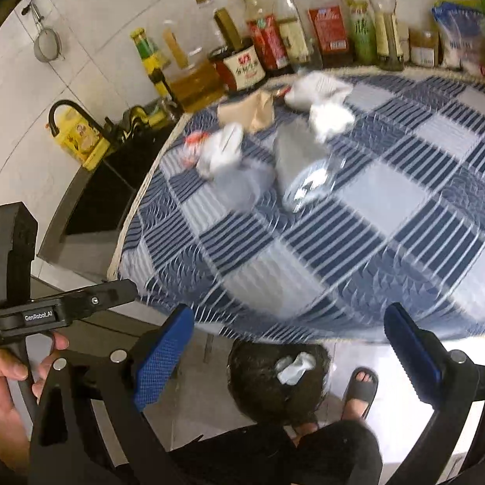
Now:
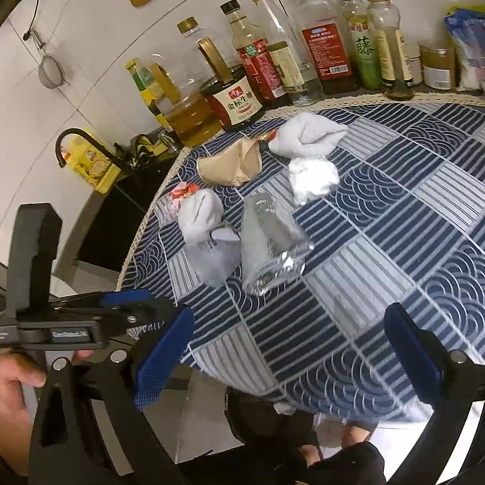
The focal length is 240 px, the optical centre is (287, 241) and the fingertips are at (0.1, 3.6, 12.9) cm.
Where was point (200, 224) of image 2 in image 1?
[229, 153]
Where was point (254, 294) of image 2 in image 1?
[290, 209]
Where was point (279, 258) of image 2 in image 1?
[321, 165]
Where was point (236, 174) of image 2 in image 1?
[252, 123]
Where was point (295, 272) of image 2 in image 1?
[328, 187]
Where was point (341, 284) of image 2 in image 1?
[370, 196]
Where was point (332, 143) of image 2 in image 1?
[341, 97]
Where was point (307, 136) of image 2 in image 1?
[322, 88]
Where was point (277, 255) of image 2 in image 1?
[318, 165]
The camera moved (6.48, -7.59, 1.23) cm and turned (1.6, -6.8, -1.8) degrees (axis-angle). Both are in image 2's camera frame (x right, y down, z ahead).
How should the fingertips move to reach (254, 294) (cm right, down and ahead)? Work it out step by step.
Match in image 1: (290, 209)
Lens distortion: small
Corrected for the turn = (290, 209) rotated by (-1.6, 6.8, 1.8) degrees = (320, 216)
Parallax in y = 216 - 294 = -78 px
Pixels from centre = 216 - 241 = -25 px
Depth = (focal length × move down - pixels from centre × move ahead) / parallax = (240 × (-7.59) - (-25) × 1.23) / (-78) = (-1821.6 - (-30.75)) / (-78) = -1790.85 / (-78) = 23.0 cm
Right of the camera = (x - centre x) × depth / focal length = (254 - 287) × 23.0 / 240 = -3.2 cm
Down from the camera = (y - centre y) × depth / focal length = (294 - 241) × 23.0 / 240 = 5.1 cm
From the fingertips = (right, down, depth) - fingertips = (-3.2, 5.1, 23.0) - (0.1, 3.6, 12.9) = (-3.3, 1.5, 10.1) cm
Is that point where the fingertips would close? no
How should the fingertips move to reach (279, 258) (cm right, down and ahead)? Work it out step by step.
Match in image 1: (321, 165)
Lens distortion: small
Corrected for the turn = (321, 165) rotated by (-1.6, 6.8, 1.8) degrees = (353, 172)
Parallax in y = 172 - 258 = -86 px
Pixels from centre = 172 - 241 = -69 px
Depth = (focal length × move down - pixels from centre × move ahead) / parallax = (240 × (-7.59) - (-69) × 1.23) / (-86) = (-1821.6 - (-84.87)) / (-86) = -1736.73 / (-86) = 20.2 cm
Right of the camera = (x - centre x) × depth / focal length = (279 - 287) × 20.2 / 240 = -0.7 cm
Down from the camera = (y - centre y) × depth / focal length = (258 - 241) × 20.2 / 240 = 1.4 cm
From the fingertips = (right, down, depth) - fingertips = (-0.7, 1.4, 20.2) - (0.1, 3.6, 12.9) = (-0.8, -2.2, 7.3) cm
Is that point where the fingertips would close? no
